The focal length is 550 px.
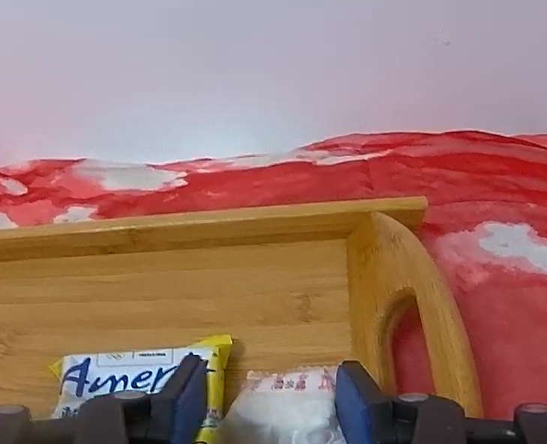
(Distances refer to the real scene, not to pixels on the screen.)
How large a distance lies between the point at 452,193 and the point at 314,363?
0.186m

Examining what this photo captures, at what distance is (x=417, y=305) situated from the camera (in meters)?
0.212

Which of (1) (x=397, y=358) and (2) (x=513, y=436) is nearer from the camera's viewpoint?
(2) (x=513, y=436)

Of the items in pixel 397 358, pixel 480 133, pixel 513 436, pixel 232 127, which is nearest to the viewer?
pixel 513 436

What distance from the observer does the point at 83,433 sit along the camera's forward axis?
0.259 ft

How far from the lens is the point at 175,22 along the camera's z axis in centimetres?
45.5

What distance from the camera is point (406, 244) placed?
0.229 metres

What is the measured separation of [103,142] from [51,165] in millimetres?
57

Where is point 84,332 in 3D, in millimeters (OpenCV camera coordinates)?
(-88, 51, 248)

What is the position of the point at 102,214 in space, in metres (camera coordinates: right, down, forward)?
(-0.124, -0.006, 0.396)

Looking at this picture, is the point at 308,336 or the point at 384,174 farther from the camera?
the point at 384,174

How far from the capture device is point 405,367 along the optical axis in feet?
0.644

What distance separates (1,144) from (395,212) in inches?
17.23

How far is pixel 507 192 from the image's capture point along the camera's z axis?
34.3 cm

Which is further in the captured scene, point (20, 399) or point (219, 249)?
point (219, 249)

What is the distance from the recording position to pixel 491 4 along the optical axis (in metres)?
0.410

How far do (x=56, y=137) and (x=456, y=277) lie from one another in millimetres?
416

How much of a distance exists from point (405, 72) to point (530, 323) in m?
0.282

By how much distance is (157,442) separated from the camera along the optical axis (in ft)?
0.301

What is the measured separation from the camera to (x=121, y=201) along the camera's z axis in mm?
412

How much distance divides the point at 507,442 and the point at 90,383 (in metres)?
0.151

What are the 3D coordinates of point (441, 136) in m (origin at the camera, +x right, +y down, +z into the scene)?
(0.139, -0.072, 0.447)

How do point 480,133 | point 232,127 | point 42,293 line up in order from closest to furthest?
1. point 42,293
2. point 480,133
3. point 232,127
